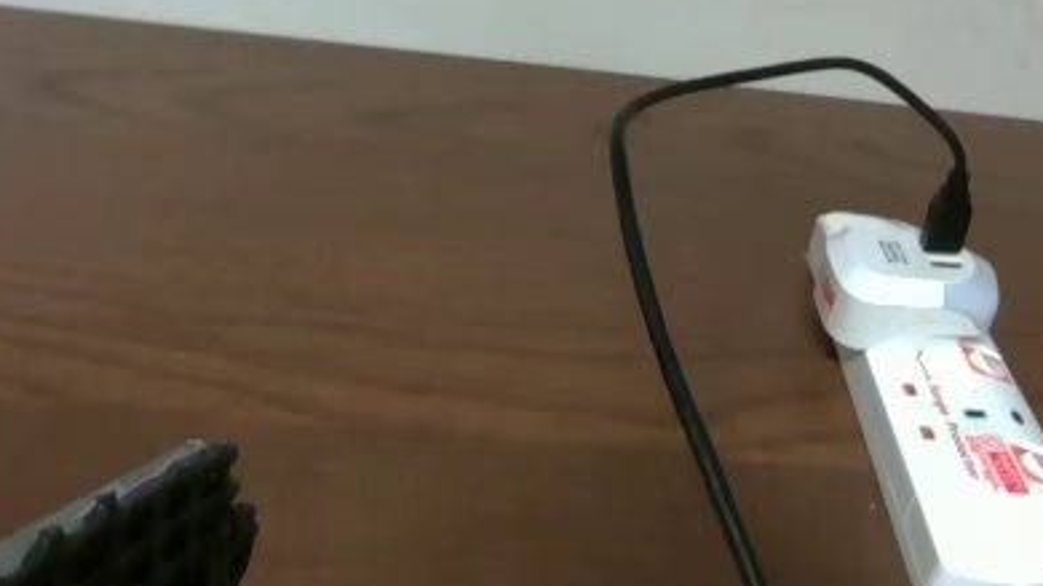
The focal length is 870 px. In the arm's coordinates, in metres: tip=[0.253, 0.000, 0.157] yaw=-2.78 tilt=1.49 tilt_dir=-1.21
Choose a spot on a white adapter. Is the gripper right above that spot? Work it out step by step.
White adapter: at (990, 528)
Going straight down, the gripper lands: below the image
Offset right in the image ~ 0.127 m
Offset up in the image ~ 0.133 m
Image right, in the arm's axes = (cos(yaw), sin(yaw)) = (cos(-2.78), sin(-2.78)) = (-0.935, -0.354)
Image up, in the arm's axes = (-sin(yaw), cos(yaw)) = (0.354, -0.935)
Move = offset right * image right + offset up * image up = 0.127 * (-0.935, -0.354) + 0.133 * (0.354, -0.935) = (-0.072, -0.169) m
Goal = tip + move = (0.253, 0.000) + (-0.072, -0.169) = (0.181, -0.169) m
Distance to move = sqrt((-0.072)**2 + (-0.169)**2) = 0.184 m
Lined up (within 0.02 m)? 0.184 >= 0.02, so no
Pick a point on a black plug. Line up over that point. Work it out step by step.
Black plug: at (950, 212)
Going straight down, the gripper lands: below the image
Offset right in the image ~ 0.139 m
Offset up in the image ~ 0.262 m
Image right, in the arm's axes = (cos(yaw), sin(yaw)) = (cos(-2.78), sin(-2.78)) = (-0.935, -0.354)
Image up, in the arm's axes = (-sin(yaw), cos(yaw)) = (0.354, -0.935)
Move = offset right * image right + offset up * image up = 0.139 * (-0.935, -0.354) + 0.262 * (0.354, -0.935) = (-0.037, -0.294) m
Goal = tip + move = (0.253, 0.000) + (-0.037, -0.294) = (0.216, -0.294) m
Distance to move = sqrt((-0.037)**2 + (-0.294)**2) = 0.296 m
Lined up to begin with (within 0.02 m)? 0.296 >= 0.02, so no
